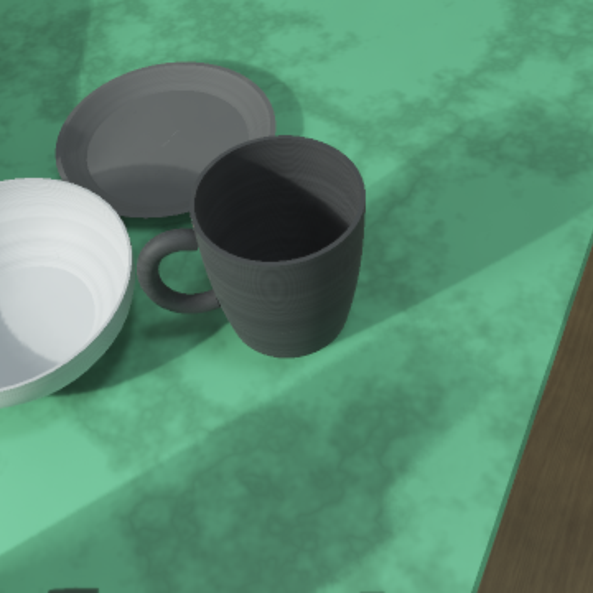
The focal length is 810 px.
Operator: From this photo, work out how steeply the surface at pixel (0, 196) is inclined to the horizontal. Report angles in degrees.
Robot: 82
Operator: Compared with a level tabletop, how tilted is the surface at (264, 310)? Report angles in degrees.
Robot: 86
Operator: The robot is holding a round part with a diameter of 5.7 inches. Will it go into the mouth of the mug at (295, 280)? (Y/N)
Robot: N
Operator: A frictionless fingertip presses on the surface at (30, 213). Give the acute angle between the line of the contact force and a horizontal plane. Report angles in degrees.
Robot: 30
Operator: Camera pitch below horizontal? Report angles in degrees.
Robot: 54
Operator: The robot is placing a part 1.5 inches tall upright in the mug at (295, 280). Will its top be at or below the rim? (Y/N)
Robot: Y
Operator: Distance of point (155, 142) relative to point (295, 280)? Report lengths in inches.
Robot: 7.6
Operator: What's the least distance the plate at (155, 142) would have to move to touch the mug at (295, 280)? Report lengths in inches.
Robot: 1.7
